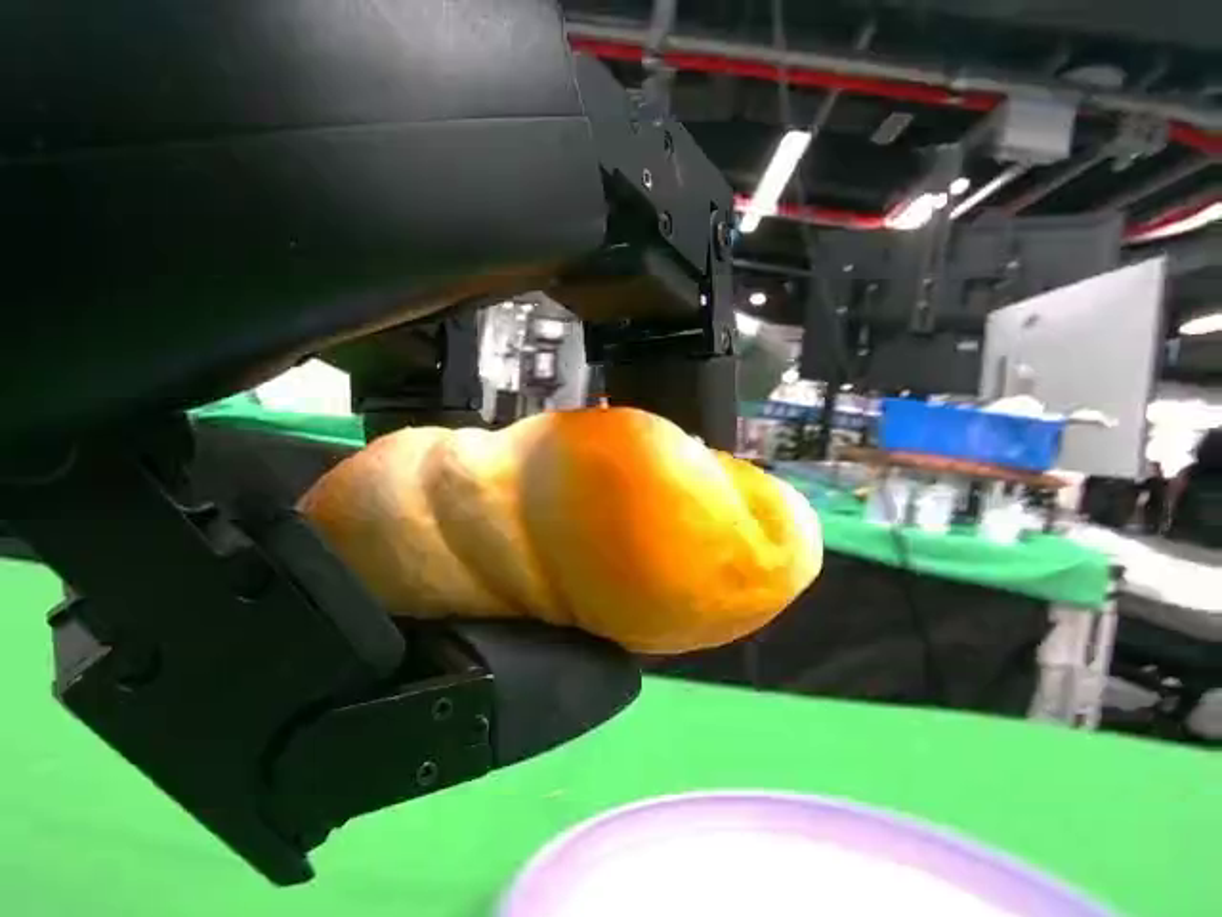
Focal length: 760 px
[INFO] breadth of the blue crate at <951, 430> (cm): 6.7
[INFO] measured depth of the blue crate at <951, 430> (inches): 40.1
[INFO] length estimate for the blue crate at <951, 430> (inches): 9.3
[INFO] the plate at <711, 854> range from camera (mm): 271
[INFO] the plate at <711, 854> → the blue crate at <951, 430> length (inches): 34.4
